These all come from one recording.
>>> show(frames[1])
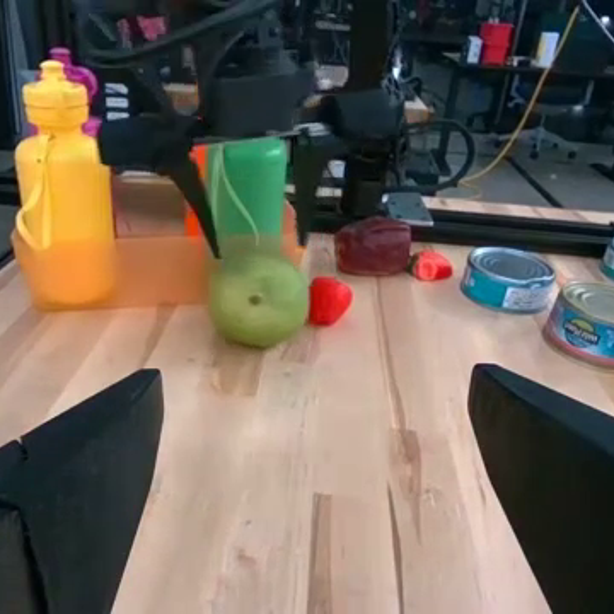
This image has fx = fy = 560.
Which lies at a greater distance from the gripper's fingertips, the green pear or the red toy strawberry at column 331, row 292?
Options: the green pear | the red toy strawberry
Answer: the red toy strawberry
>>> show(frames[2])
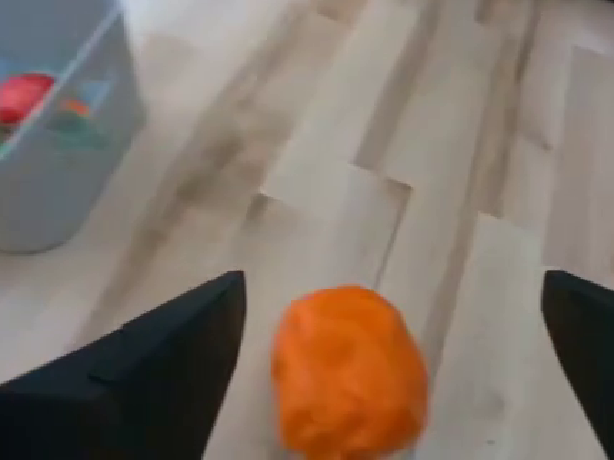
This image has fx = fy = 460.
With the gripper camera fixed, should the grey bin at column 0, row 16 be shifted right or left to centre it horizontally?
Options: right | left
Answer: right
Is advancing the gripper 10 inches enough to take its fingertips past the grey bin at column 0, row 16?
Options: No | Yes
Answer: Yes
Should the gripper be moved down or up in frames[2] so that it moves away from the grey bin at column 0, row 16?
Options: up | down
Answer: down
